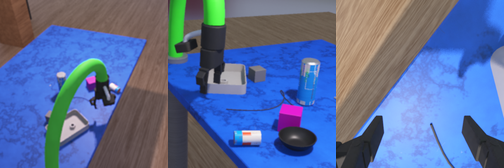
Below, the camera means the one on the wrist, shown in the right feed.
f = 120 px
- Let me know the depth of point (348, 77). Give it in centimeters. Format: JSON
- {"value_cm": 105.3}
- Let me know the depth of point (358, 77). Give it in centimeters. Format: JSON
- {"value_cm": 105.3}
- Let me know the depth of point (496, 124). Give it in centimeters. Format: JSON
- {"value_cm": 18.3}
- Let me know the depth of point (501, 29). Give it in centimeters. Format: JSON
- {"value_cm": 14.4}
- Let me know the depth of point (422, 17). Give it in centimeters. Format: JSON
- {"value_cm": 92.5}
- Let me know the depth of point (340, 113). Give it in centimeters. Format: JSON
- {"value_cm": 115.3}
